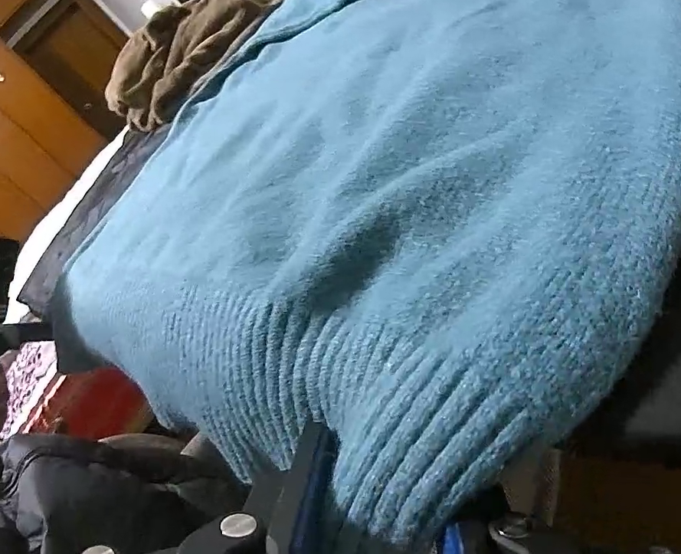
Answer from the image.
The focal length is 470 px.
Q1. Which is nearer to us in this shot, pixel 548,96 or pixel 648,106?
A1. Pixel 648,106

Q2. Would you say pixel 630,130 is behind pixel 626,351, depth-wise, from the camera's view?
A2. Yes

Q3. Distance of pixel 512,387 from the lens? [centimetres] Roughly is fine.
A3. 8 cm

Q4. Compute the depth of pixel 670,67 in camera coordinates. [centimetres] Roughly is fine.
A4. 9 cm

Q5. what is distance between pixel 626,351 and pixel 548,96
[centimetres] Roughly is fine.
A5. 8 cm

Q6. How far back from the lens is pixel 207,83? [centimetres] Roughly is fine.
A6. 46 cm

Q7. how far apart pixel 207,83 and pixel 648,106
[centimetres] Roughly is fine.
A7. 46 cm

